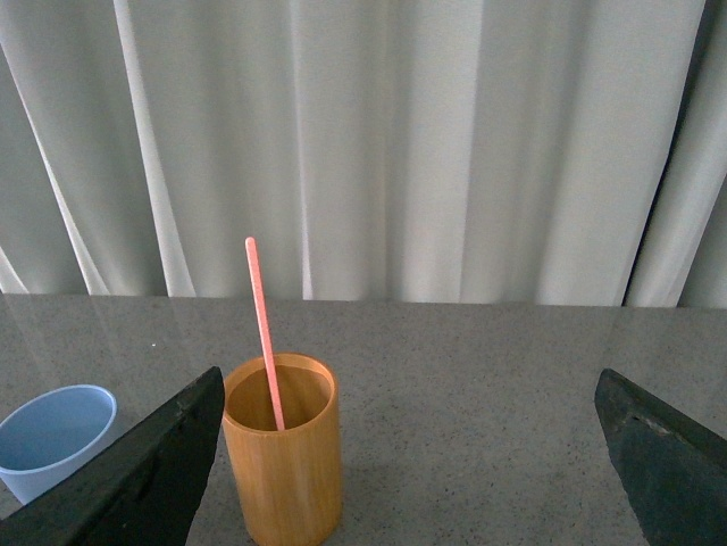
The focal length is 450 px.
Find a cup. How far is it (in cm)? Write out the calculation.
Location: (286, 471)
Endpoints: (228, 452), (338, 447)
Span in pixels = √((338 − 228)² + (452 − 447)²) = 110 px
Real span ≈ 7.4 cm
Depth = focal length × real span / span in pixels = 450 × 7.4 / 110 = 30.3 cm
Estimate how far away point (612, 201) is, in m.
0.56
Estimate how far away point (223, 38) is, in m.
0.51
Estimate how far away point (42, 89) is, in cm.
51.2
